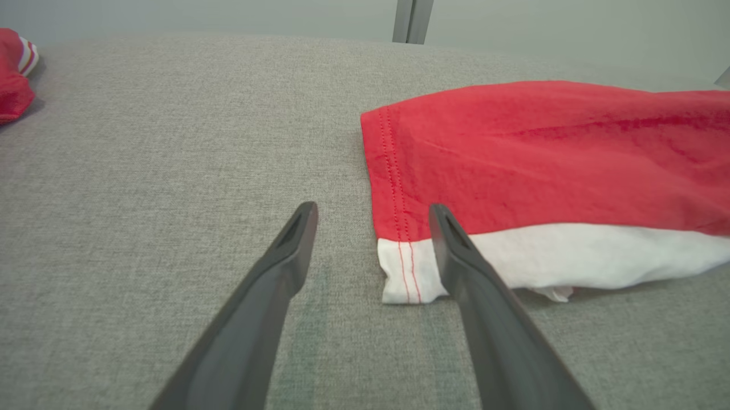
camera-to-surface at (x=648, y=368) distance (m) = 0.116
camera-to-surface at (x=459, y=340) distance (m) = 0.117
camera-to-surface at (x=354, y=316) distance (m) = 0.119
camera-to-surface at (x=252, y=90) distance (m) = 0.219
